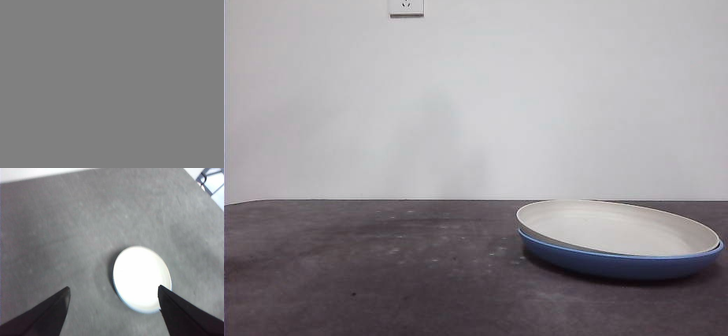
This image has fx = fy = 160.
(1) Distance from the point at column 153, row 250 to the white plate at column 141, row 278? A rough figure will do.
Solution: 13cm
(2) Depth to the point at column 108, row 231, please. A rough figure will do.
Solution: 57cm
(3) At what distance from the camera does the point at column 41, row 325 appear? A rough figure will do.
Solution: 8cm
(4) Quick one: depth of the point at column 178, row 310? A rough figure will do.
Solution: 9cm
